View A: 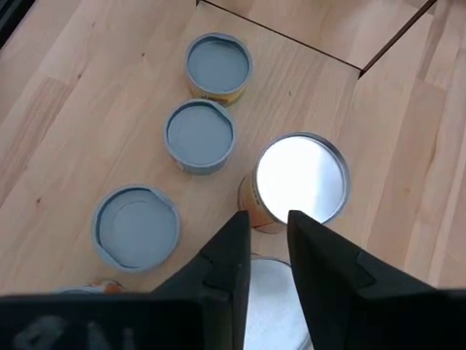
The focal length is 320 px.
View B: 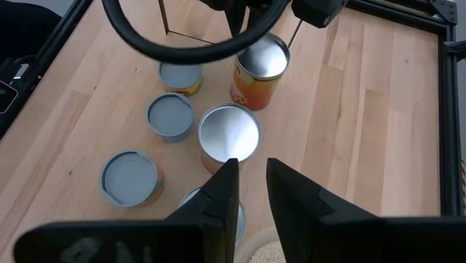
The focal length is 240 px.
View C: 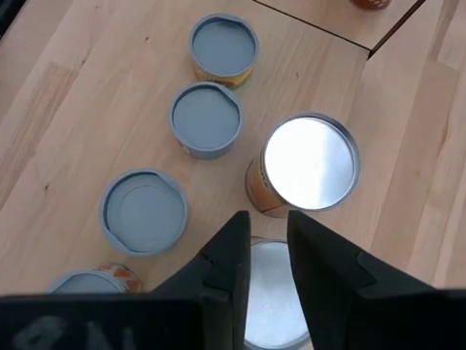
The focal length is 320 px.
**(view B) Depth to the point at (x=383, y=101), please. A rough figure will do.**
449 millimeters

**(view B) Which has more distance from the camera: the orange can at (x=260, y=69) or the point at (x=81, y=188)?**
the point at (x=81, y=188)

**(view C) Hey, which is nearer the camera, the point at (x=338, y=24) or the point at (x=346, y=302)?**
the point at (x=346, y=302)

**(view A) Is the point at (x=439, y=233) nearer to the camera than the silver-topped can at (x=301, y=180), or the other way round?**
the silver-topped can at (x=301, y=180)

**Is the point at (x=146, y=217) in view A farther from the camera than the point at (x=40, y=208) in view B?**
no

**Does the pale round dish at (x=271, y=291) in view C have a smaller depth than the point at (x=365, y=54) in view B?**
yes

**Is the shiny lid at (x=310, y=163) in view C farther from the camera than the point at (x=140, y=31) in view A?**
no

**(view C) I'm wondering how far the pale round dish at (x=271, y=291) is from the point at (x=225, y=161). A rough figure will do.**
143 millimeters

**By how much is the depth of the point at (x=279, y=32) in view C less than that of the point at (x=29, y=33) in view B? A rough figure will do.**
85 millimeters

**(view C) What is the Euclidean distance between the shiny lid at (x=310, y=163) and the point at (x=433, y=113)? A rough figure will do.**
270 millimeters

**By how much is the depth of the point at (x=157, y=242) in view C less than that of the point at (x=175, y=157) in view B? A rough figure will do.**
101 millimeters

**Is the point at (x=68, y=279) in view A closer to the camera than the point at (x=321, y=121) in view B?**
yes

